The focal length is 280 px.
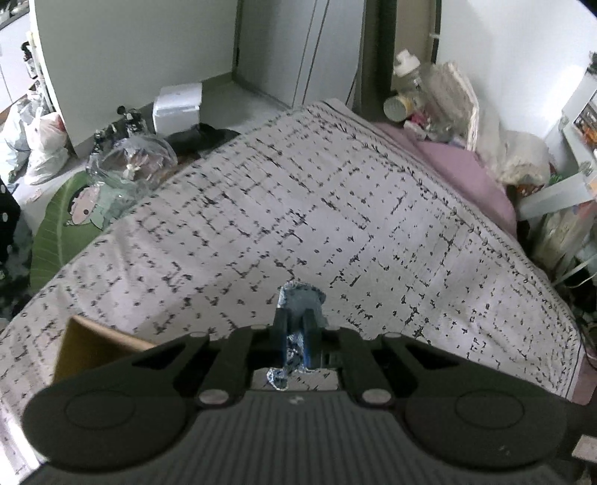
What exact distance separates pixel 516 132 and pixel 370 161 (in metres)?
0.526

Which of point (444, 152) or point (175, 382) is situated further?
point (444, 152)

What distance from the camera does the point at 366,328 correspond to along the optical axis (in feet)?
0.955

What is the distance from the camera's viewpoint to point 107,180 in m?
0.804

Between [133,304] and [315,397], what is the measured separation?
0.274 meters

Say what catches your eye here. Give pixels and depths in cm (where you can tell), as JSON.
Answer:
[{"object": "blue denim scrunchie", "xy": [301, 303]}, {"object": "cardboard box", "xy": [90, 347], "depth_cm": 18.8}, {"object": "patterned bedspread", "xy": [336, 209], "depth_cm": 35.8}]

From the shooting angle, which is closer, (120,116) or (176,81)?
(120,116)

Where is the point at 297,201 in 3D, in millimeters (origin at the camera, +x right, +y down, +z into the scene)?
(2, -61, 354)

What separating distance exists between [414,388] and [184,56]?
4.589 ft

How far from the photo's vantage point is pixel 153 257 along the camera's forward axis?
28.7 centimetres

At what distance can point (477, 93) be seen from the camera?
61.9 cm

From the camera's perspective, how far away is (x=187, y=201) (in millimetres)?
328

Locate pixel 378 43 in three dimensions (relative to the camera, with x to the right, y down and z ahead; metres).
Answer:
(0.172, -0.428, 0.443)

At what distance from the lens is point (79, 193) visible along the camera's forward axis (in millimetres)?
806

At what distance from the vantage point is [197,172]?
1.163 ft

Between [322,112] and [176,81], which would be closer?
[322,112]

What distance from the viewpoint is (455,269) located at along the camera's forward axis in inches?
13.53

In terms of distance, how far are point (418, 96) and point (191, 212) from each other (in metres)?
0.574
